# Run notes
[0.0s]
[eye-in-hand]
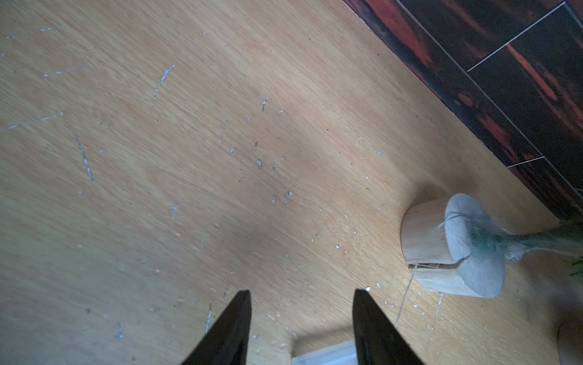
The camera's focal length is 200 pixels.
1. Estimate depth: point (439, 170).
About 30.3 cm from the camera.
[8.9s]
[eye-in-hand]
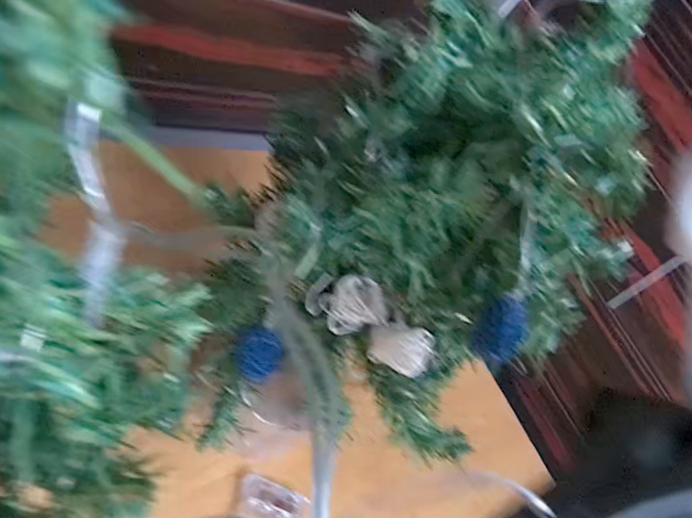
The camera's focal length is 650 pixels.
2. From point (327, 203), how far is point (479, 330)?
About 10.0 cm apart.
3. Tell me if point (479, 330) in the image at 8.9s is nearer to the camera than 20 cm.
no
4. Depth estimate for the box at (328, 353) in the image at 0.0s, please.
I'd say 16.0 cm.
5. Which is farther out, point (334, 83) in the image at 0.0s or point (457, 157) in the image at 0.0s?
Point (457, 157) in the image at 0.0s is deeper.
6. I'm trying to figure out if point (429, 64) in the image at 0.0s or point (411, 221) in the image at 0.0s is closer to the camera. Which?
Pretty sure it's point (411, 221) in the image at 0.0s.
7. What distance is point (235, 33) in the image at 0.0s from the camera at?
Somewhere near 21.8 cm.
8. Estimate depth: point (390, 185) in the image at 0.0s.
Maybe 24.9 cm.
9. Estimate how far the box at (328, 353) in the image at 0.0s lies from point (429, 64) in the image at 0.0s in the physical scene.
The distance is about 43.0 cm.
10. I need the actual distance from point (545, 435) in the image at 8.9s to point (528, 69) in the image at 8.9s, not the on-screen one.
That's roughly 56.4 cm.
